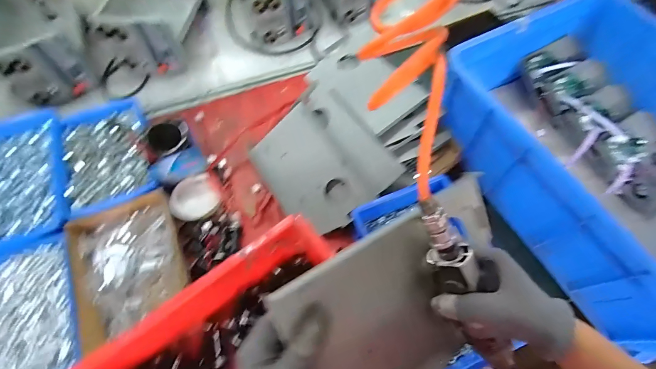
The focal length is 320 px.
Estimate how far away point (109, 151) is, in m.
0.673
